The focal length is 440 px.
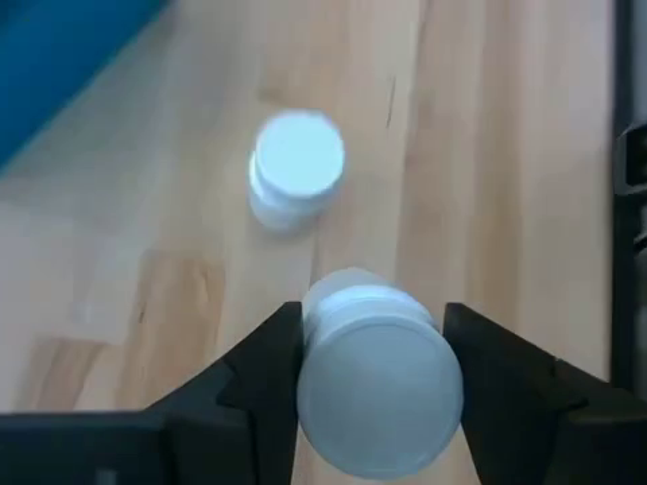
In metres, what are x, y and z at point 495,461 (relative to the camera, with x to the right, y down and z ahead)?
(0.031, 0.040, 0.077)

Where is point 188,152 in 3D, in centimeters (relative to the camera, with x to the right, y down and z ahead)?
(-7.4, -4.9, 24.1)

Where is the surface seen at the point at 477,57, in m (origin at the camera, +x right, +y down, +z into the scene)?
(0.100, -0.120, 0.281)

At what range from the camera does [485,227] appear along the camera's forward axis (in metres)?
0.269

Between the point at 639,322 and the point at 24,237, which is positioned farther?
the point at 639,322

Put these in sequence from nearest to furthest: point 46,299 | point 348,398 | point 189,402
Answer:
point 189,402 < point 348,398 < point 46,299

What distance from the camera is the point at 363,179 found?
25.8cm

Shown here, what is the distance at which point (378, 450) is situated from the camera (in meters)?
0.088

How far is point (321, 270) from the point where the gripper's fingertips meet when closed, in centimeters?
13.9

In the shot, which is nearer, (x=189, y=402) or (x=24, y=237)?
(x=189, y=402)

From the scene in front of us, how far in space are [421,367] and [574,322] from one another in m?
0.237

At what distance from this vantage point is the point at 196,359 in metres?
0.230

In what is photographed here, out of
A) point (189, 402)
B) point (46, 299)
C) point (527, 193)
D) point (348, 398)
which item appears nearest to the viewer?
point (189, 402)

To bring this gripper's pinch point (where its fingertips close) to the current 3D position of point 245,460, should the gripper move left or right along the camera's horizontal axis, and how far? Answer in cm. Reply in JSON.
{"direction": "left", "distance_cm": 2.4}

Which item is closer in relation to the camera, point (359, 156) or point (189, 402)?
point (189, 402)

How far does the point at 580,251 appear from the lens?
0.919ft

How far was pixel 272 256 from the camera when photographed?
0.799 ft

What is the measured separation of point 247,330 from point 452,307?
15.5 cm

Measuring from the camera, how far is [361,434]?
0.289 ft

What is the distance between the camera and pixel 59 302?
0.221 metres

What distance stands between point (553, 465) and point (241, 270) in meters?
0.196

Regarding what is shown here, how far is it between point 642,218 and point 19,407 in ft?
1.266

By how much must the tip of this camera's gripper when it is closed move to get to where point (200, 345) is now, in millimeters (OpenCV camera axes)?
(-78, 34, 123)

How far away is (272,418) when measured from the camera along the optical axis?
0.074 metres

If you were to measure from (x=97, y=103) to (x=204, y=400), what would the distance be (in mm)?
225

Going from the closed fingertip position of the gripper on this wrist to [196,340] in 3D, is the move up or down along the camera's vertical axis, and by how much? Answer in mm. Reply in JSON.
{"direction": "down", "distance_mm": 31}

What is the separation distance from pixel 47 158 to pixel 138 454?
9.37 inches
